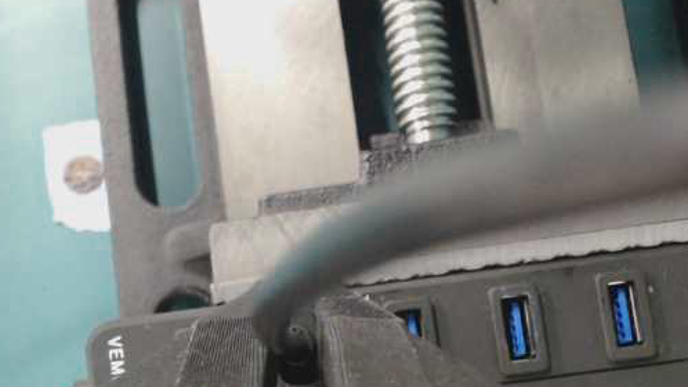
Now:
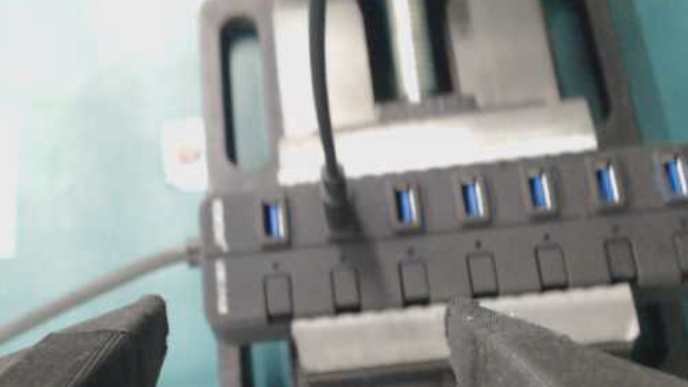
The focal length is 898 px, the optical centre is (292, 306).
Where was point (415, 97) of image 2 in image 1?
[422, 130]
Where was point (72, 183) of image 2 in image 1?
out of view
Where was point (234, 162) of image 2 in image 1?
[149, 195]
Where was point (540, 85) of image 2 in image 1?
[614, 85]
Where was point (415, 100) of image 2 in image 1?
[422, 136]
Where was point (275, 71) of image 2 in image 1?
[203, 52]
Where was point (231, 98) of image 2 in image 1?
[141, 84]
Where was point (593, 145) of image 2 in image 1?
out of view
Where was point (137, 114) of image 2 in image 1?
[3, 111]
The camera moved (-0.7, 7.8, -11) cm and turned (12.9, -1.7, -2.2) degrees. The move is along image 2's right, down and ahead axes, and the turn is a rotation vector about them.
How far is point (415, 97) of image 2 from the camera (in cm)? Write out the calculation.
Match in image 1: (422, 130)
Lens distortion: small
With the camera's turn undone = (422, 130) rotated by (-12.9, 1.7, 2.2) degrees = (450, 340)
Shift in y = 340 - 97 = 243 px
Pixels from centre = 340 - 306 = 34 px
Depth = (focal length × move down - pixels from centre × move ahead) / shift = (898 × 7.8 - 34 × (-11)) / 243 = (7004.4 - (-374)) / 243 = 7378.4 / 243 = 30.4 cm
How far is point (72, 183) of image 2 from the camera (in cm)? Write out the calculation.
Match in image 1: out of view, so can't triangulate
Depth ≈ 35.5 cm
